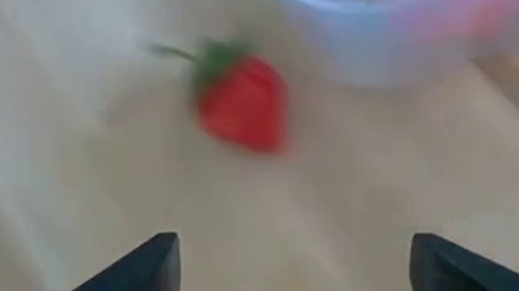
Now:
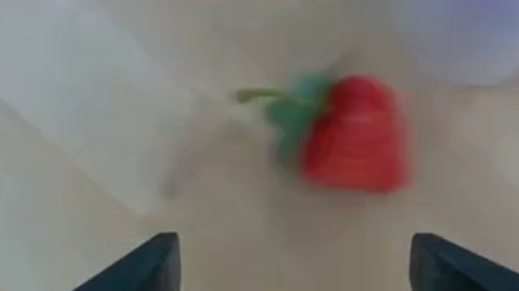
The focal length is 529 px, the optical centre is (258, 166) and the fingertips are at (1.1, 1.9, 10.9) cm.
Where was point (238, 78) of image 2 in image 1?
[156, 30]
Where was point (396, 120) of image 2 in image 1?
[278, 92]
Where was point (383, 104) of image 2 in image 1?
[268, 78]
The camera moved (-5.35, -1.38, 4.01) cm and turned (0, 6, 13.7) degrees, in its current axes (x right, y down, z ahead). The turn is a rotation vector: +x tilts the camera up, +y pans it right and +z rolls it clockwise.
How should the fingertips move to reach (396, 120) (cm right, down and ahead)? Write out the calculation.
Same point in image 1: (278, 92)
Lens distortion: small
With the camera's turn undone = (278, 92) rotated by (0, -6, -13.7) degrees = (205, 96)
Parallax in x = 205 − 396 = -191 px
Pixels from centre = 205 − 258 = -53 px
Depth = (focal length × move right − pixels from centre × move ahead) / parallax = (529 × (-5.35) − (-53) × 4.01) / (-191) = (-2830.15 − (-212.53)) / (-191) = -2617.62 / (-191) = 13.7 cm
Right of the camera = (x − centre x) × depth / focal length = (396 − 258) × 13.7 / 529 = 3.6 cm
Down from the camera = (y − centre y) × depth / focal length = (120 − 166) × 13.7 / 529 = -1.2 cm
Offset = (right, down, depth) − fingertips = (3.6, -1.2, 13.7) − (1.1, 1.9, 10.9) = (2.5, -3.1, 2.8) cm
Between the fingers? no
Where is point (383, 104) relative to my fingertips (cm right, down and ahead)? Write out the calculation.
Same point in image 1: (268, 78)
Lens distortion: small
With the camera's turn undone = (268, 78) rotated by (0, -6, -13.7) degrees = (192, 84)
Parallax in x = 192 − 383 = -191 px
Pixels from centre = 192 − 258 = -66 px
Depth = (focal length × move right − pixels from centre × move ahead) / parallax = (529 × (-5.35) − (-66) × 4.01) / (-191) = (-2830.15 − (-264.66)) / (-191) = -2565.49 / (-191) = 13.4 cm
Right of the camera = (x − centre x) × depth / focal length = (383 − 258) × 13.4 / 529 = 3.2 cm
Down from the camera = (y − centre y) × depth / focal length = (104 − 166) × 13.4 / 529 = -1.6 cm
Offset = (right, down, depth) − fingertips = (3.2, -1.6, 13.4) − (1.1, 1.9, 10.9) = (2.1, -3.5, 2.5) cm
Between the fingers? no
